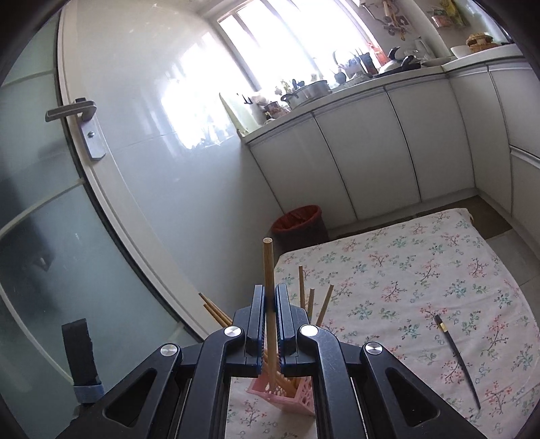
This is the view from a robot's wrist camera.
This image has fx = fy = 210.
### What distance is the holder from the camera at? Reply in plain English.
Roughly 18.8 cm from the viewpoint.

